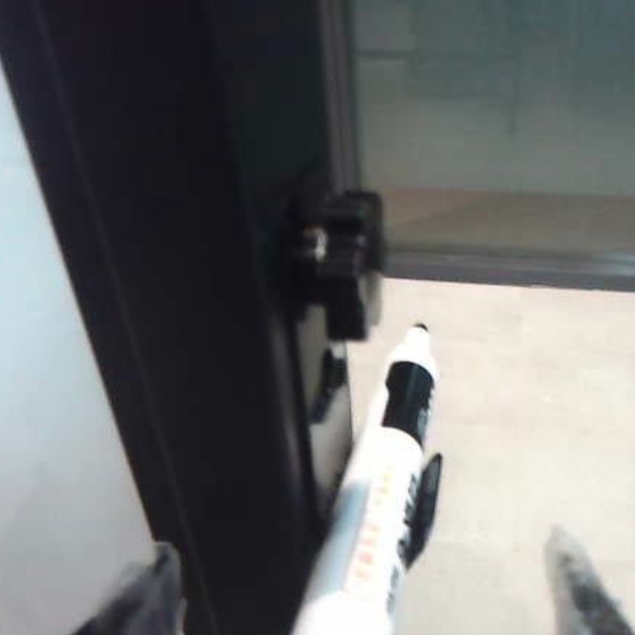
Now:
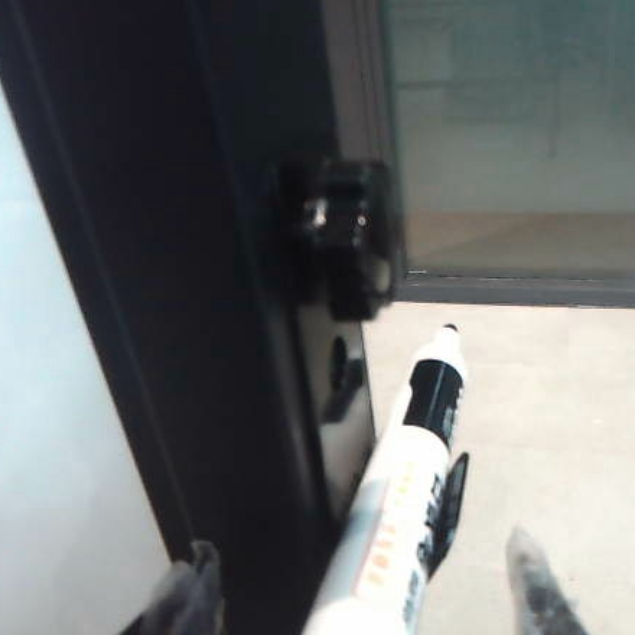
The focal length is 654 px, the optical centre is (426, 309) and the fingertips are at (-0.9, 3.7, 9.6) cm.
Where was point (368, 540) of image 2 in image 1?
[353, 538]
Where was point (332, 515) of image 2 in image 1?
[318, 512]
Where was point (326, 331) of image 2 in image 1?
[319, 343]
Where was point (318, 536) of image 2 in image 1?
[305, 530]
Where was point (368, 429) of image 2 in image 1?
[348, 428]
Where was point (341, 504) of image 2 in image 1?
[326, 501]
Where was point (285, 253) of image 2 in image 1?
[286, 277]
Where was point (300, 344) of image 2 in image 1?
[297, 356]
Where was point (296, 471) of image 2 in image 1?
[289, 472]
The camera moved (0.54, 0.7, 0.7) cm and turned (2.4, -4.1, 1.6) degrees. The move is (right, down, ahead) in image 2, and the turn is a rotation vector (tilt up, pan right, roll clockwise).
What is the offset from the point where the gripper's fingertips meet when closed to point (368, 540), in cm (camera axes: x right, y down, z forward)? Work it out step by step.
In image 1: (353, 538)
Lens distortion: small
With the camera's turn undone = (353, 538) rotated by (-2.4, 4.1, -1.6) degrees = (406, 569)
Parallax in x = 406 − 368 = 38 px
Pixels from centre = 406 − 426 = -20 px
Depth = (focal length × move right − pixels from centre × move ahead) ÷ parallax = (654 × 0.54 − (-20) × 0.7) ÷ 38 = (353.16 − (-14)) ÷ 38 = 367.16 ÷ 38 = 9.7 cm
Right of the camera = (x − centre x) × depth ÷ focal length = (368 − 426) × 9.7 ÷ 654 = -0.9 cm
Down from the camera = (y − centre y) × depth ÷ focal length = (540 − 309) × 9.7 ÷ 654 = 3.4 cm
Offset = (right, down, depth) − fingertips = (-0.9, 3.4, 9.7) − (-0.9, 3.7, 9.6) = (0.0, -0.3, 0.1) cm
Between the fingers? yes
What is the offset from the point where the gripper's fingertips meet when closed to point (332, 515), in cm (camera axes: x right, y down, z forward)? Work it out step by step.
In image 1: (318, 512)
Lens distortion: small
With the camera's turn undone = (318, 512) rotated by (-2.4, 4.1, -1.6) degrees = (371, 543)
Parallax in x = 371 − 332 = 39 px
Pixels from centre = 371 − 426 = -55 px
Depth = (focal length × move right − pixels from centre × move ahead) ÷ parallax = (654 × 0.54 − (-55) × 0.7) ÷ 39 = (353.16 − (-38.5)) ÷ 39 = 391.66 ÷ 39 = 10.0 cm
Right of the camera = (x − centre x) × depth ÷ focal length = (332 − 426) × 10.0 ÷ 654 = -1.4 cm
Down from the camera = (y − centre y) × depth ÷ focal length = (515 − 309) × 10.0 ÷ 654 = 3.1 cm
Offset = (right, down, depth) − fingertips = (-1.4, 3.1, 10.0) − (-0.9, 3.7, 9.6) = (-0.5, -0.6, 0.4) cm
Between the fingers? maybe
